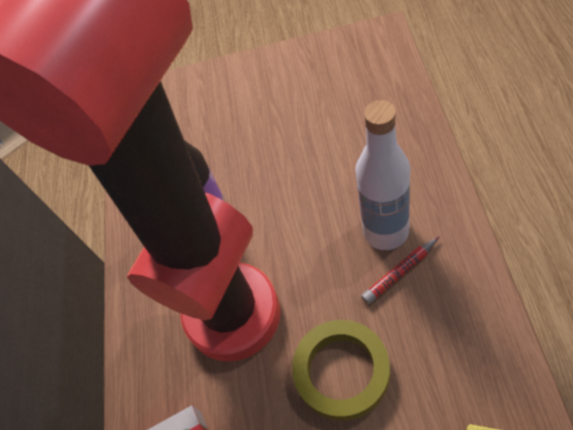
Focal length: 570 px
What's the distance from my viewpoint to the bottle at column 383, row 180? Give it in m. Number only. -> 0.611
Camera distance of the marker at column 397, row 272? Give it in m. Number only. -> 0.699
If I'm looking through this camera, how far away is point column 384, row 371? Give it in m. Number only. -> 0.630
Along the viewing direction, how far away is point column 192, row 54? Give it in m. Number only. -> 2.241
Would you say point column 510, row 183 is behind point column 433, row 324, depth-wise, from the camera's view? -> Yes.
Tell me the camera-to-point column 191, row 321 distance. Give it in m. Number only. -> 0.692
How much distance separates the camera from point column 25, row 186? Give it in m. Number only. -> 1.182
